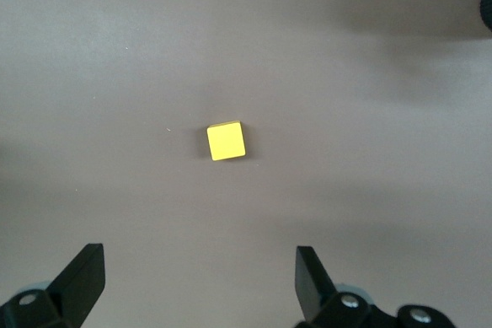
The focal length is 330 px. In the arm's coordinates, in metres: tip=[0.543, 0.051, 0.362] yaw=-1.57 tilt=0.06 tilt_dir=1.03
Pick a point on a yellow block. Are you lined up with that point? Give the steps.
Yellow block: pixel (225, 136)
Spot straight below the gripper: (226, 157)
Gap right in the picture ≈ -0.001 m
Gap up in the picture ≈ 0.031 m
Picture right, in the arm's axes = (cos(yaw), sin(yaw)) = (cos(-1.57), sin(-1.57)) = (0.001, -1.000)
Picture up, in the arm's axes = (-sin(yaw), cos(yaw)) = (1.000, 0.001)
Move = gap right * picture right + gap up * picture up = -0.001 * (0.001, -1.000) + 0.031 * (1.000, 0.001) = (0.031, 0.001) m
Target = tip + move = (0.543, 0.051) + (0.031, 0.001) = (0.574, 0.052) m
Length of the move = sqrt(0.031^2 + 0.001^2) = 0.031 m
Lined up (within 0.02 m)? 0.031 >= 0.02, so no
